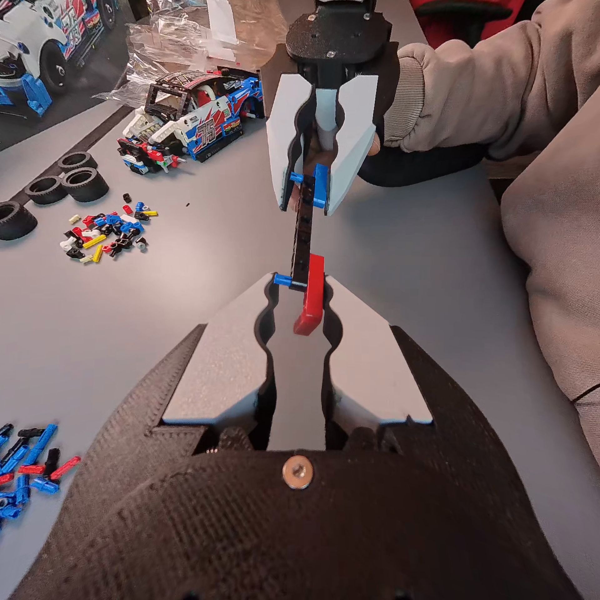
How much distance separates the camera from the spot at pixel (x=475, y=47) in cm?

The distance from the camera to the spot at pixel (x=475, y=47) comes out to 27.3 cm.

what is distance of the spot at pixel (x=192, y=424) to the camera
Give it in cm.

In camera coordinates, the spot at pixel (x=192, y=424) has a depth of 6.3 cm.

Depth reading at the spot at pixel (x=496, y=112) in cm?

The estimated depth of the spot at pixel (x=496, y=112) from the camera is 28.2 cm.

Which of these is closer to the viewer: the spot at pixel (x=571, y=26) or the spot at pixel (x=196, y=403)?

Of the spot at pixel (x=571, y=26) and the spot at pixel (x=196, y=403), the one in front from the camera's view is the spot at pixel (x=196, y=403).

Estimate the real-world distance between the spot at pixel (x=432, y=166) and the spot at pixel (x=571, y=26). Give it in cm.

A string stretched from the spot at pixel (x=432, y=166) to the spot at pixel (x=571, y=26) would measure 14.7 cm.

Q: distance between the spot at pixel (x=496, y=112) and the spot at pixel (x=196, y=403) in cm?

A straight line from the spot at pixel (x=496, y=112) to the spot at pixel (x=196, y=403) would be 40.6 cm long.

